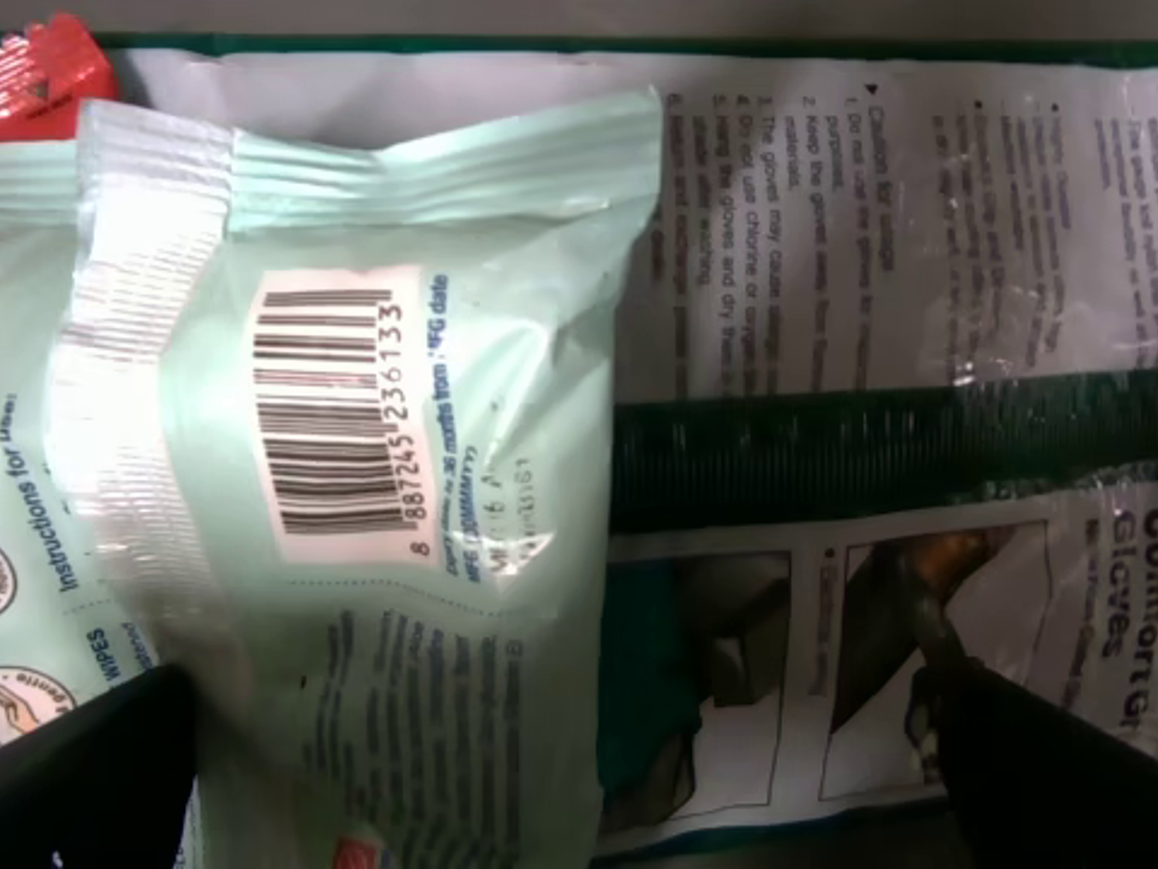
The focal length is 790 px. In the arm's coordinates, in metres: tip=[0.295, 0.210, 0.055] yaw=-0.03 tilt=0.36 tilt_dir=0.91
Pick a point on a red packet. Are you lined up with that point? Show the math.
Red packet: pixel (8, 97)
Going straight down, the gripper lands at: (553, 712)
Offset right in the image ≈ -0.065 m
Offset up in the image ≈ 0.074 m
Image right, in the arm's axes = (cos(yaw), sin(yaw)) = (cos(-0.03), sin(-0.03)) = (1.000, -0.030)
Image up, in the arm's axes = (-sin(yaw), cos(yaw)) = (0.030, 1.000)
Move = offset right · image right + offset up · image up = -0.065 · (1.000, -0.030) + 0.074 · (0.030, 1.000) = (-0.063, 0.076) m
Goal = tip + move = (0.295, 0.210) + (-0.063, 0.076) = (0.232, 0.286) m
Length of the move = √((-0.063)² + 0.076²) = 0.099 m
Lined up (within 0.02 m)? 0.099 ≥ 0.02, so no
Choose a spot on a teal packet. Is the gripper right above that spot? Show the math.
Teal packet: pixel (329, 394)
Going straight down, the gripper lands at: (553, 712)
Offset right in the image ≈ -0.024 m
Offset up in the image ≈ 0.040 m
Image right, in the arm's axes = (cos(yaw), sin(yaw)) = (cos(-0.03), sin(-0.03)) = (1.000, -0.030)
Image up, in the arm's axes = (-sin(yaw), cos(yaw)) = (0.030, 1.000)
Move = offset right · image right + offset up · image up = -0.024 · (1.000, -0.030) + 0.040 · (0.030, 1.000) = (-0.023, 0.041) m
Goal = tip + move = (0.295, 0.210) + (-0.023, 0.041) = (0.272, 0.251) m
Length of the move = √((-0.023)² + 0.041²) = 0.047 m
Lined up (within 0.02 m)? 0.047 ≥ 0.02, so no
